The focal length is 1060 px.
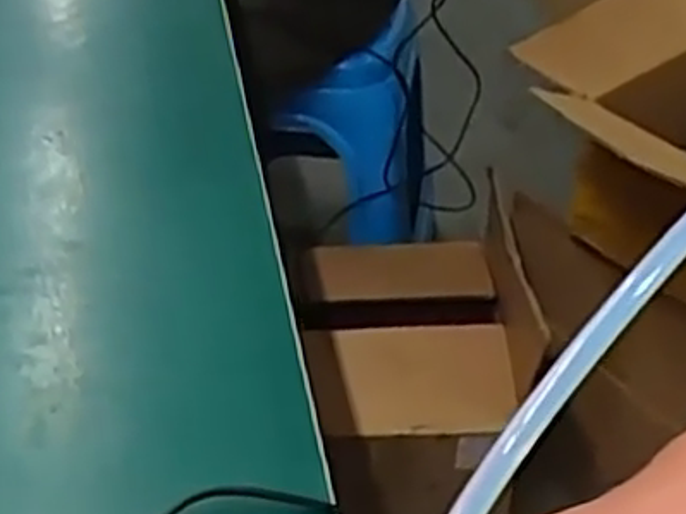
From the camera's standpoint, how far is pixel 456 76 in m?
1.944

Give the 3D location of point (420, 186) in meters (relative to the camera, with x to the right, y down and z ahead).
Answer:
(0.096, -0.088, 1.358)

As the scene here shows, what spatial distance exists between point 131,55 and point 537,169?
150.3cm

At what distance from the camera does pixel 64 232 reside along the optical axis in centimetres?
56.4

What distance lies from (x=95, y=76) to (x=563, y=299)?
1.887 ft

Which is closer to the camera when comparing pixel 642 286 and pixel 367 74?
pixel 642 286

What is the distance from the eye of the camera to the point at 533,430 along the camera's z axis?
0.871 feet

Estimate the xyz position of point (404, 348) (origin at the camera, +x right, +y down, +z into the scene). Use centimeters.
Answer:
(6.5, 9.9, 115.2)

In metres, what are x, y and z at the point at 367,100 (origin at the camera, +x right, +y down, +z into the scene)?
(0.027, -0.192, 1.320)

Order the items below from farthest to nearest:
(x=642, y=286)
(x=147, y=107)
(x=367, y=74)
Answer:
(x=367, y=74) → (x=147, y=107) → (x=642, y=286)

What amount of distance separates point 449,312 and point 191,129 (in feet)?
1.870

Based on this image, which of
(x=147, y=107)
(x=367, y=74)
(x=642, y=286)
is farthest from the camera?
(x=367, y=74)

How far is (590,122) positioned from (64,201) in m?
0.497

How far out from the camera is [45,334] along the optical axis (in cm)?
50.9

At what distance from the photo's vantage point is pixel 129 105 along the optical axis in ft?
2.260

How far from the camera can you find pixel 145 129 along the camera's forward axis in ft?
2.228

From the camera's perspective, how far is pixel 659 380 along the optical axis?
3.540 feet

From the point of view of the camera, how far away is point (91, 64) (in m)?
0.725

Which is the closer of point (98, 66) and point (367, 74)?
point (98, 66)

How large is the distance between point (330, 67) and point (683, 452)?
0.987 m

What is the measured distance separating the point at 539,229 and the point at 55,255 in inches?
27.94

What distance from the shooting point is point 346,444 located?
108.4 cm
